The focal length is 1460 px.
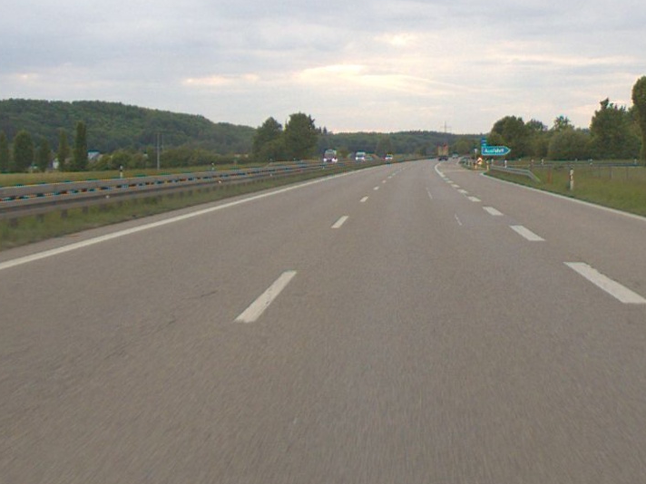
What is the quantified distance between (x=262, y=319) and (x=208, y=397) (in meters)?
4.38

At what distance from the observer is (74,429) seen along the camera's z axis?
846 centimetres

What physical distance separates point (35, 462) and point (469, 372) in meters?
3.79

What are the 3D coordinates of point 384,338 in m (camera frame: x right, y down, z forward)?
(0.52, 0.77, 12.44)

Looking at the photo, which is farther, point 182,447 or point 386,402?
point 386,402

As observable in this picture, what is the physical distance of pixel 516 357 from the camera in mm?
11229

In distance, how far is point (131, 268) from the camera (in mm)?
19932

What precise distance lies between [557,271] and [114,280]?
230 inches

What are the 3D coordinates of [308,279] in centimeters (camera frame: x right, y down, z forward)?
(-16, 44, 1832)

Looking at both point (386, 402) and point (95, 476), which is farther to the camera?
point (386, 402)

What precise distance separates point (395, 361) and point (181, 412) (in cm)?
261

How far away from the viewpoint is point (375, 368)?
1072 cm

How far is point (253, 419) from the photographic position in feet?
28.3

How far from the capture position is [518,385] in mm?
9900

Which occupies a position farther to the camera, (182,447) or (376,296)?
(376,296)

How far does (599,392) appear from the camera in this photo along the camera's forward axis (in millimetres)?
9551

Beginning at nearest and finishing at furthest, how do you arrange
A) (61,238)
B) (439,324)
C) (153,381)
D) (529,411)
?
(529,411)
(153,381)
(439,324)
(61,238)

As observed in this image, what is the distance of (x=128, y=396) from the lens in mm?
9529

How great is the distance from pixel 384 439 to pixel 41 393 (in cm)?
270

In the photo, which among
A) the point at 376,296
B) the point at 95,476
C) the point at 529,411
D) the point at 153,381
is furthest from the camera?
the point at 376,296

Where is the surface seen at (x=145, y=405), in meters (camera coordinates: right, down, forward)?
(-1.08, 0.96, 9.19)

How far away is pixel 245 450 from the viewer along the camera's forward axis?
7725 mm

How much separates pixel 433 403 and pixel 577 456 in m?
1.64
